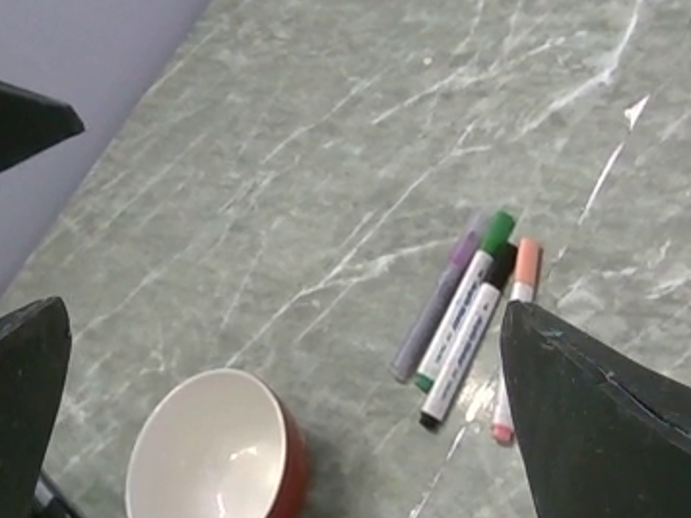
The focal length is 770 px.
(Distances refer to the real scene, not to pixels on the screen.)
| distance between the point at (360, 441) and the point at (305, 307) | 11 cm. |
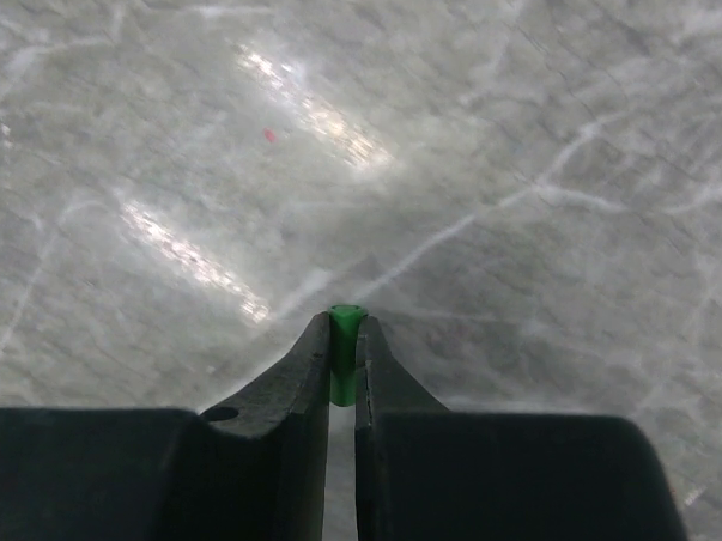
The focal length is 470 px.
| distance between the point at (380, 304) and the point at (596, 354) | 7 cm. |
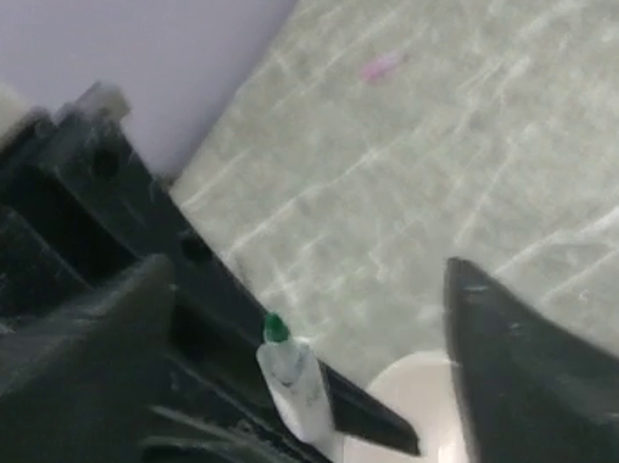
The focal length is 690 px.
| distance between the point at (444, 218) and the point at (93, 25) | 34 cm. |
